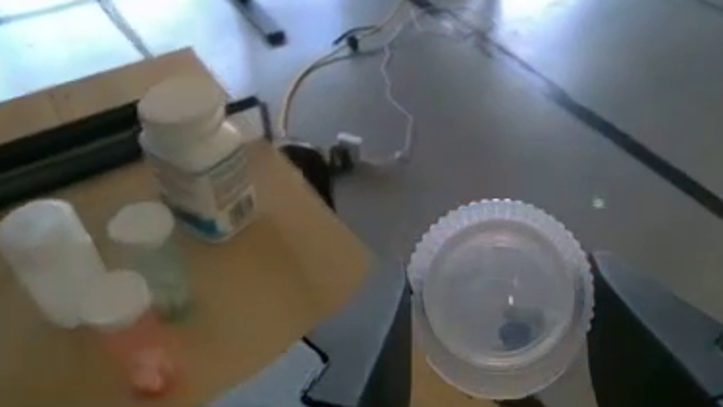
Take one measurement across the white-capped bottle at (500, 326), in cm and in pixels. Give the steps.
Real size ≈ 3.3 cm
Edge pixels: (500, 199), (500, 398)
Size in pixels = 398 - 199 = 199 px
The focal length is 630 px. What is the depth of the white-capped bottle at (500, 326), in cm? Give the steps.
Depth = focal length · real size / size in pixels = 630 · 3.3 / 199 = 10.4 cm
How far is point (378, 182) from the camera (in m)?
1.905
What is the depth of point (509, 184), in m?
1.918
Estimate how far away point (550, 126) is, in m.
2.149
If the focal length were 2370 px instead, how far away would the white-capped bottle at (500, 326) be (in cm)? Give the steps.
Depth = focal length · real size / size in pixels = 2370 · 3.3 / 199 = 39.3 cm
